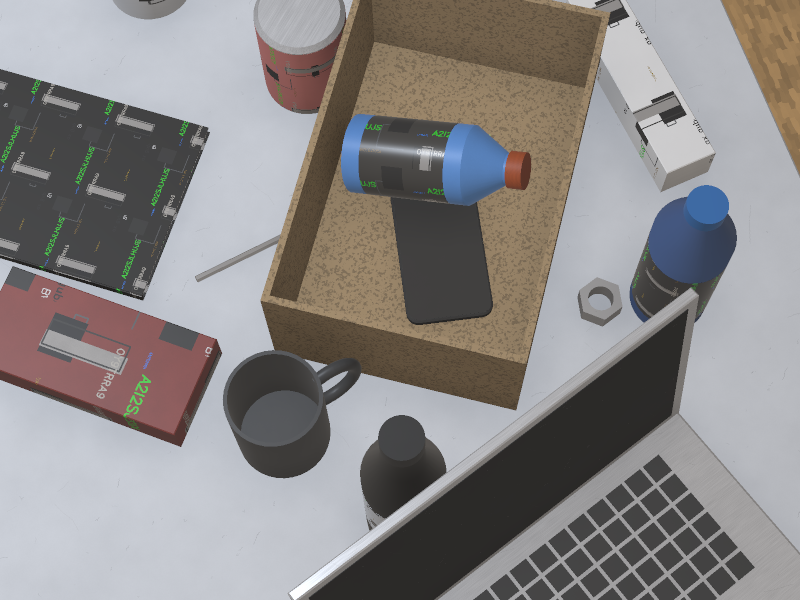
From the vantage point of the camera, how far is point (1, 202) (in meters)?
1.26

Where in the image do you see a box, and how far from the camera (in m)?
(103,356), 1.182 m

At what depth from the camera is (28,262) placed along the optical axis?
124.1 cm

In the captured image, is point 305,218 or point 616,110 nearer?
point 305,218

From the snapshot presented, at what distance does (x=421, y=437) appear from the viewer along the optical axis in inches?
37.63

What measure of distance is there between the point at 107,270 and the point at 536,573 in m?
0.42

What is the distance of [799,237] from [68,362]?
603 mm

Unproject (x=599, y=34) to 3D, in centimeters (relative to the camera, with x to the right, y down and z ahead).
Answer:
(15.6, -20.8, 118.2)

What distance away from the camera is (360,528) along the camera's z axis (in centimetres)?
116.9

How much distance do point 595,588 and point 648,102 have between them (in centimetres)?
40.3

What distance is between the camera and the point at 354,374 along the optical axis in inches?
45.59

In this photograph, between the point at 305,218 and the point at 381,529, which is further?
the point at 305,218

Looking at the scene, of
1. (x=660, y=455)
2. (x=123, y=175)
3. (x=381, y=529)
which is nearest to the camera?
(x=381, y=529)

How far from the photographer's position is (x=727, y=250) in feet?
3.61

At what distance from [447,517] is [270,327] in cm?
23.8

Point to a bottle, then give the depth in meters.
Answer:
[684,252], 1.092 meters

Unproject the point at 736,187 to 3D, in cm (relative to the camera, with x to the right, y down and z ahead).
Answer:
(28.2, -9.4, 126.6)

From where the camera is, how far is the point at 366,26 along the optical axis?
4.120 feet

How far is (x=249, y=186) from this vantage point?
127.2 cm
